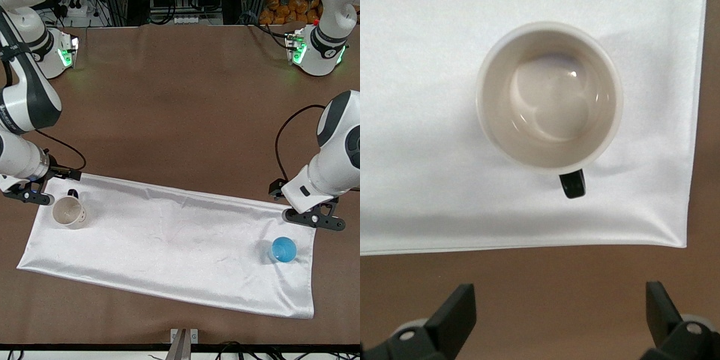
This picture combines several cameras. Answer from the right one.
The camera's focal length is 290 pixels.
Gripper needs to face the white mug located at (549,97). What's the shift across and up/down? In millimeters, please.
Left by 16 mm, up by 123 mm

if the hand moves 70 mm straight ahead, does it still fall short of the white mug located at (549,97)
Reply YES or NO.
YES

